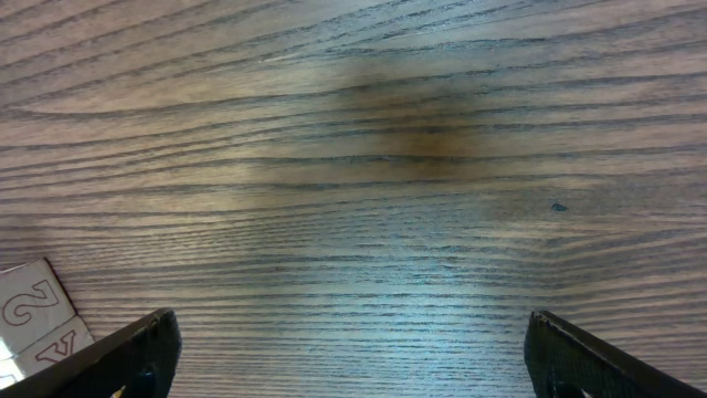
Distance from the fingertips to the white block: 14.6 cm.
